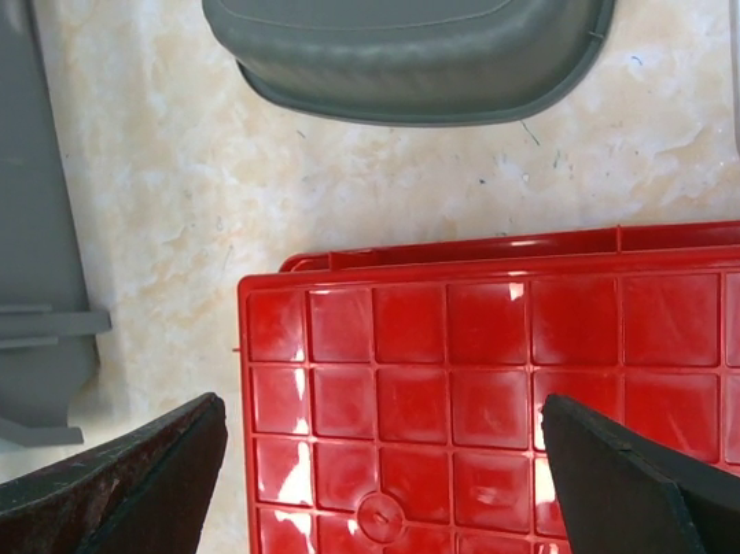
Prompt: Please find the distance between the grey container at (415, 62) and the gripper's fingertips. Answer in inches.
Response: 8.2 in

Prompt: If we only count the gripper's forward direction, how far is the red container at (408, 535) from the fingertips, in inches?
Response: 0.6 in

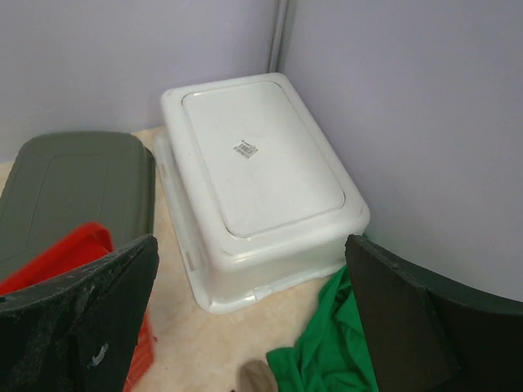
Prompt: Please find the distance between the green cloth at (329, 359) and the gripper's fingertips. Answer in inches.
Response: 17.0 in

